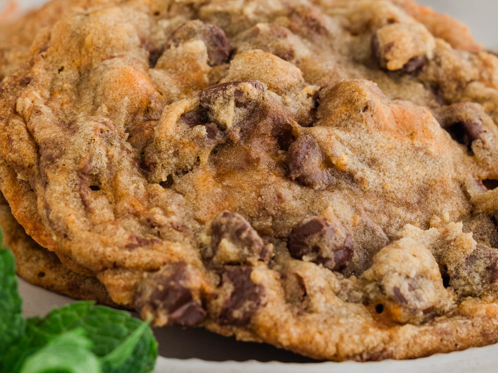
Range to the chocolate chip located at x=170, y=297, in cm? Approximately 21.3cm.
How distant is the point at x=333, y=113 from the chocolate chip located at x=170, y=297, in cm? About 4.8cm apart.
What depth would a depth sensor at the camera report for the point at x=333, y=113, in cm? Its depth is about 24.2cm.
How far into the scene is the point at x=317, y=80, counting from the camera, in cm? About 25.4cm.
